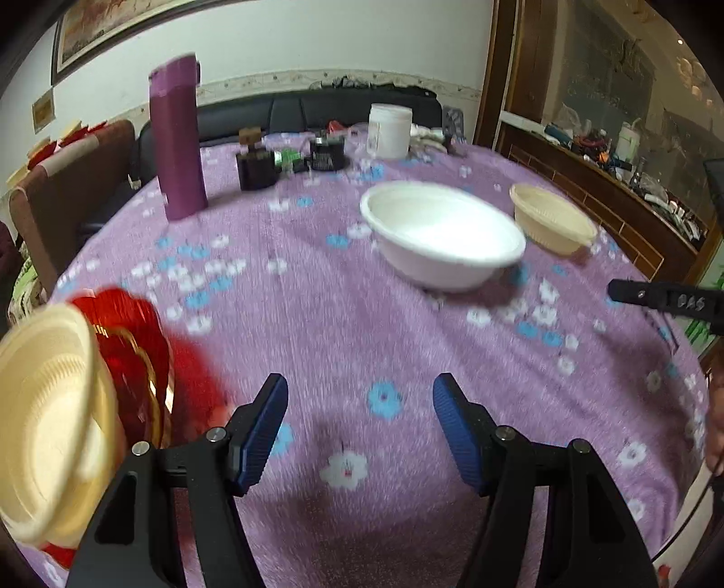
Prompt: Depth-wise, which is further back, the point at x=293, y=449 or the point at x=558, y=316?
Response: the point at x=558, y=316

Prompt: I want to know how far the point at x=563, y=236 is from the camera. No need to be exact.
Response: 279 mm

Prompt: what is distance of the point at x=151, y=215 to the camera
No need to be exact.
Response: 310 mm

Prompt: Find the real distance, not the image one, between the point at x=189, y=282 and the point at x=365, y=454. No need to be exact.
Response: 212 mm

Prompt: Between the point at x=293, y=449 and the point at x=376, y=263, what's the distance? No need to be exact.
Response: 178 mm

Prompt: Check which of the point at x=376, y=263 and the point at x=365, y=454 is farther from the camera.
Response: the point at x=376, y=263

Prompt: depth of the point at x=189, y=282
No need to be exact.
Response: 225 mm

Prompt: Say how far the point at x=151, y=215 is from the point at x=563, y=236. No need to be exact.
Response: 571 mm

